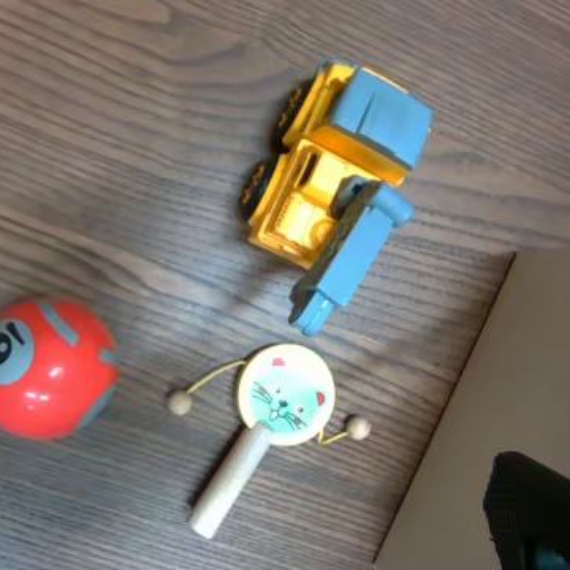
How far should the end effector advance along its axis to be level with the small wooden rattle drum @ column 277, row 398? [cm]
13.9 centimeters along the approach axis.

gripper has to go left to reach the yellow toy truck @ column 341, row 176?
no

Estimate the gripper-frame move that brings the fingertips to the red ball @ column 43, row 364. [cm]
In the end effector's own frame, reaching the red ball @ column 43, row 364 takes a move of 7.6 centimeters to the left, 4.1 centimeters down and 9.3 centimeters forward.

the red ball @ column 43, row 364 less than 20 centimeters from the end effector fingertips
yes

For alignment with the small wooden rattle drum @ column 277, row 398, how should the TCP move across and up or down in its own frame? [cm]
Move 1.8 centimeters to the right and 9.3 centimeters down.

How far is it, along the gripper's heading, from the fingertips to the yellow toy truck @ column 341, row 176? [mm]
The yellow toy truck @ column 341, row 176 is 145 millimeters ahead.

